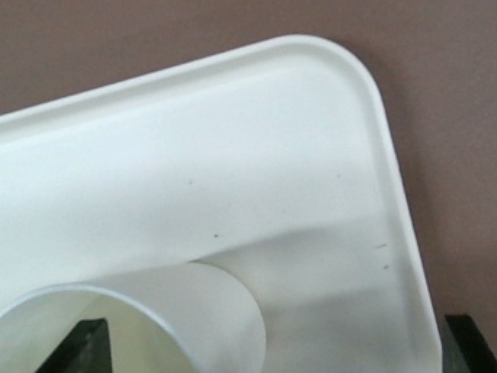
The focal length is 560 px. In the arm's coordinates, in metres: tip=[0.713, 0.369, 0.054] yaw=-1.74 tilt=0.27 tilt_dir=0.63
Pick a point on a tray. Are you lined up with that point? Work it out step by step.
Tray: pixel (246, 161)
Spot straight below the gripper: (312, 285)
Error right in the image ≈ -0.026 m
Error up in the image ≈ 0.048 m
Image right, in the arm's axes = (cos(yaw), sin(yaw)) = (cos(-1.74), sin(-1.74)) = (-0.168, -0.986)
Image up, in the arm's axes = (-sin(yaw), cos(yaw)) = (0.986, -0.168)
Move = error right × image right + error up × image up = -0.026 × (-0.168, -0.986) + 0.048 × (0.986, -0.168) = (0.052, 0.018) m
Goal = tip + move = (0.713, 0.369) + (0.052, 0.018) = (0.765, 0.387) m
Length of the move = √(0.052² + 0.018²) = 0.055 m
Lined up (within 0.02 m)? 0.055 ≥ 0.02, so no
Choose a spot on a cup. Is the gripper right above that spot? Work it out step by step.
Cup: pixel (188, 340)
Spot straight below the gripper: (312, 285)
Error right in the image ≈ -0.019 m
Error up in the image ≈ 0.000 m
Image right, in the arm's axes = (cos(yaw), sin(yaw)) = (cos(-1.74), sin(-1.74)) = (-0.168, -0.986)
Image up, in the arm's axes = (-sin(yaw), cos(yaw)) = (0.986, -0.168)
Move = error right × image right + error up × image up = -0.019 × (-0.168, -0.986) + 0.000 × (0.986, -0.168) = (0.003, 0.019) m
Goal = tip + move = (0.713, 0.369) + (0.003, 0.019) = (0.716, 0.388) m
Length of the move = √(0.003² + 0.019²) = 0.019 m
Lined up (within 0.02 m)? 0.019 < 0.02, so yes
